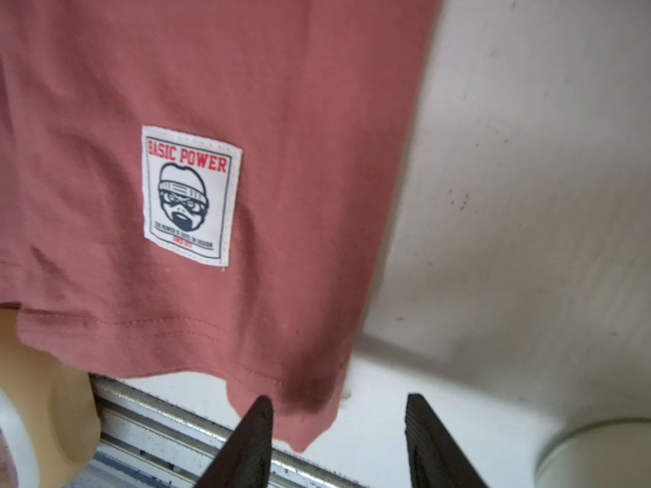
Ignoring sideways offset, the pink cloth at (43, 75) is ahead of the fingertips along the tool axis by 0.052 metres.
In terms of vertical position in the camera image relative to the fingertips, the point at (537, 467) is further down.
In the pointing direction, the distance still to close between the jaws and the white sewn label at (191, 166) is 0.041 metres.
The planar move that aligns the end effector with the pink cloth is 0.098 metres to the left and 0.091 metres up.
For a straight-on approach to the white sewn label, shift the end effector 0.050 metres to the left and 0.065 metres up.
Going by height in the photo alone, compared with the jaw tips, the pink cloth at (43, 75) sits higher.
